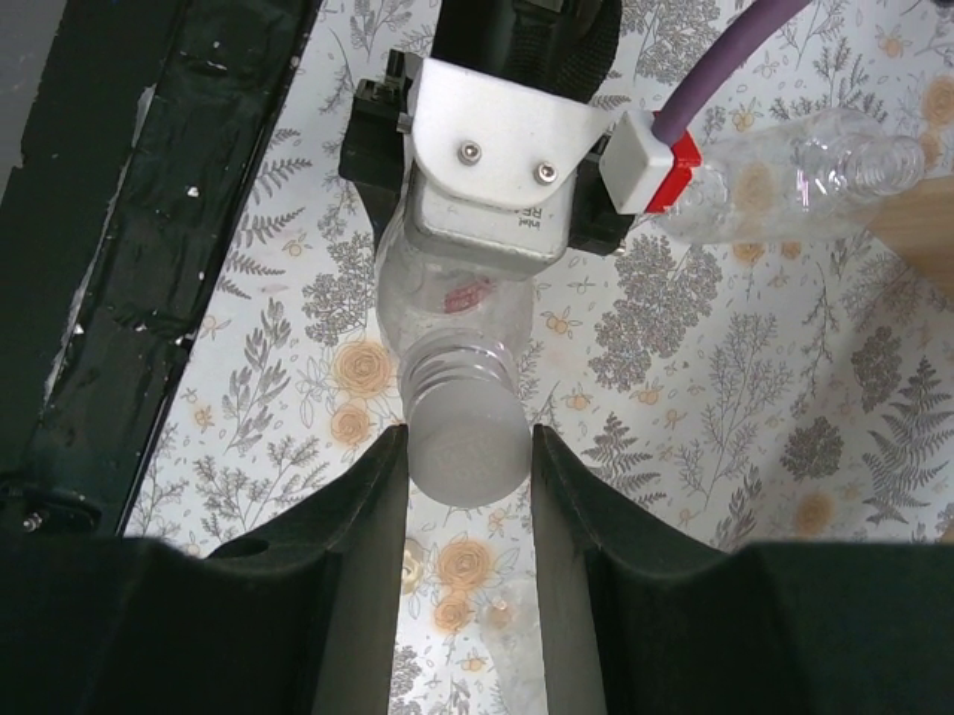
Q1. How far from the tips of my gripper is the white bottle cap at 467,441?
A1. Around 8 mm, I'd say.

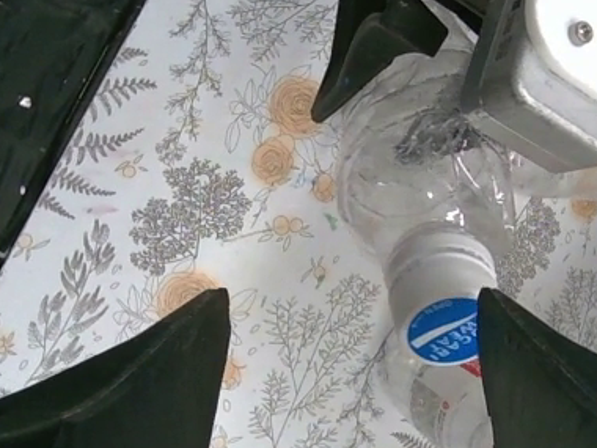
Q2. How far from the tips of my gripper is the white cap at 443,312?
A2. Around 27 mm, I'd say.

